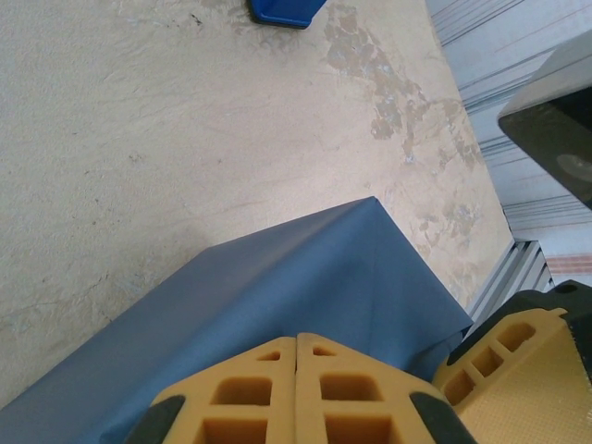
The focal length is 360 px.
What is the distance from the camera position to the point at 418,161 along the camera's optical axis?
0.415 m

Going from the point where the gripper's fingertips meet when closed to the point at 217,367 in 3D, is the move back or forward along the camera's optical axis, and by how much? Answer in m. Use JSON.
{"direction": "back", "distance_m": 0.020}

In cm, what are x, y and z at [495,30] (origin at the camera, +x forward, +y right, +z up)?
(51.1, 29.1, 27.0)

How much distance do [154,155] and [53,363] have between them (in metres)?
0.129

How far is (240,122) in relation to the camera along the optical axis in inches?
10.83

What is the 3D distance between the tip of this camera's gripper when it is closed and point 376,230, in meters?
0.053

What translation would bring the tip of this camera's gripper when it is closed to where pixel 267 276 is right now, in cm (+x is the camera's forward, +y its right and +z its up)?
(1.0, -0.8, 1.8)

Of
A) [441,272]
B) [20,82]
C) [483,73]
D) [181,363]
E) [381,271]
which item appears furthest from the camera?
[483,73]

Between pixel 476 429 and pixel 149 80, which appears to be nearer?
pixel 476 429

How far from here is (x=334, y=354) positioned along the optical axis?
0.080 meters

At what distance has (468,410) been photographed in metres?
0.101

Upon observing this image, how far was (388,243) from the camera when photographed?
0.128 m

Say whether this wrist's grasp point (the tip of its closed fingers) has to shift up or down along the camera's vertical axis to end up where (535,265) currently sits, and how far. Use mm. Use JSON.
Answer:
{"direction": "down", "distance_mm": 39}

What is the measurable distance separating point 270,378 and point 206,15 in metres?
0.279

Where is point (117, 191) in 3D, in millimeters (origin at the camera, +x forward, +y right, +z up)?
(215, -104, 17)

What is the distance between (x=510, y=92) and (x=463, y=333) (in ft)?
1.715

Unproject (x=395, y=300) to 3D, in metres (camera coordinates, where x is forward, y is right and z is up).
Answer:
(0.123, 0.035, -0.027)

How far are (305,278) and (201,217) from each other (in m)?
0.155

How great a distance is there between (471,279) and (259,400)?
17.51 inches

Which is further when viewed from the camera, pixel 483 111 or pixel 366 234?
pixel 483 111

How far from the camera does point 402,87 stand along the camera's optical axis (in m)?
0.418

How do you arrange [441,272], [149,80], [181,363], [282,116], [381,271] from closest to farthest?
[181,363], [381,271], [149,80], [282,116], [441,272]

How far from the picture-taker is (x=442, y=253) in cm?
41.9

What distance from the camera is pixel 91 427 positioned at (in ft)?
0.251

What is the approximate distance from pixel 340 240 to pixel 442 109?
16.63 inches

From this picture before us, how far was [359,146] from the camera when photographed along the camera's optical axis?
13.98 inches

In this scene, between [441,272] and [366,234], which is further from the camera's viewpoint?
[441,272]
